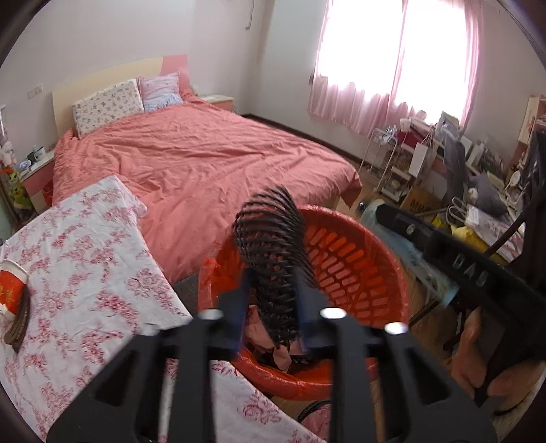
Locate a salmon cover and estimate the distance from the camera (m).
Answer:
[204, 153], 0.977 m

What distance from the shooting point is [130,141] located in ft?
3.38

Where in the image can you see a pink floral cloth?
[85,256]

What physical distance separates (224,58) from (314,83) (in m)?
1.20

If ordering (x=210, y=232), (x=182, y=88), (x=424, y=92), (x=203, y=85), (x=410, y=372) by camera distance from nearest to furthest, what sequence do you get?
(x=410, y=372)
(x=210, y=232)
(x=424, y=92)
(x=182, y=88)
(x=203, y=85)

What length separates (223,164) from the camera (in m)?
0.91

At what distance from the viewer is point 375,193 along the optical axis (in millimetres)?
1838

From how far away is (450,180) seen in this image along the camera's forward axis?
93.5 centimetres

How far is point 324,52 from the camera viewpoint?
1.76 metres

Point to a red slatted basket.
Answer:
(392, 262)

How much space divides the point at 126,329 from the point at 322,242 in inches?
12.96

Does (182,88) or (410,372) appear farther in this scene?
(182,88)

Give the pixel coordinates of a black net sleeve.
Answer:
(269, 232)

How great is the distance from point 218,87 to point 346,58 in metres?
1.62

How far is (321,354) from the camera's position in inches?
2.54

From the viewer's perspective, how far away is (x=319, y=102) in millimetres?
2140

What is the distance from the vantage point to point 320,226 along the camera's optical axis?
0.35 metres

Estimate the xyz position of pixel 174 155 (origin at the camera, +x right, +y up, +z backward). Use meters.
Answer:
(-0.493, 0.342, -0.951)

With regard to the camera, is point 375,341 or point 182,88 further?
point 182,88

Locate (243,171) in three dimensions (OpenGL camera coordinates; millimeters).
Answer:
(-120, 215, -853)

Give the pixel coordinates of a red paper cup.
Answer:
[12, 290]

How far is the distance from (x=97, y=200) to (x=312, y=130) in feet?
8.53
